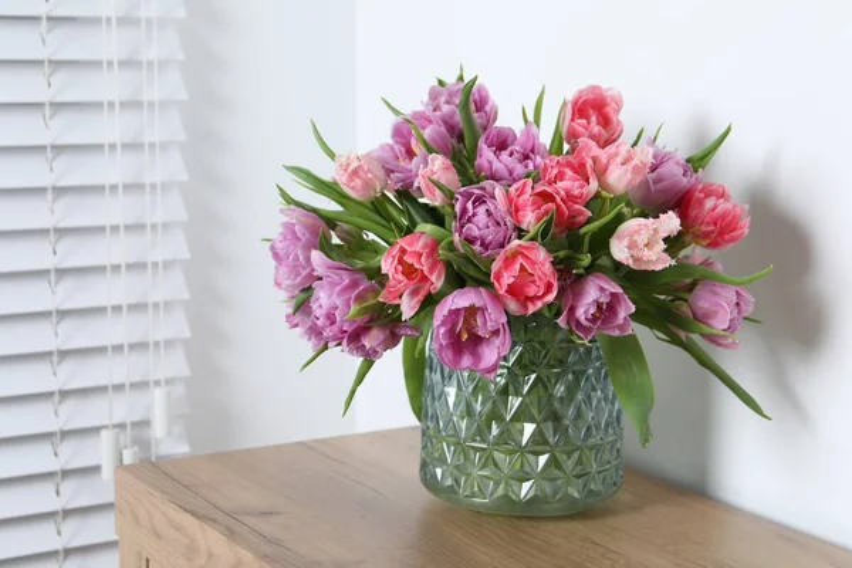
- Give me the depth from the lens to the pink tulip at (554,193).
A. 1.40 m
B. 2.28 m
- A
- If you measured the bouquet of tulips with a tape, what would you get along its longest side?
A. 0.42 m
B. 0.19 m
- A
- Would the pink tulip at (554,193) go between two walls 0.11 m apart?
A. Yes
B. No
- A
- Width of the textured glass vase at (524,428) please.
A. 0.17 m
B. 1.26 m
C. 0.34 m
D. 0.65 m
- A
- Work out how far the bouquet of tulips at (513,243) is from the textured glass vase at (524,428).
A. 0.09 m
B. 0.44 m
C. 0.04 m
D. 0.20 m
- D
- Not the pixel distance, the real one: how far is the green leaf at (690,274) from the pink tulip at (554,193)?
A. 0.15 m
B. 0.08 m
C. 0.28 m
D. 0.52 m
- A
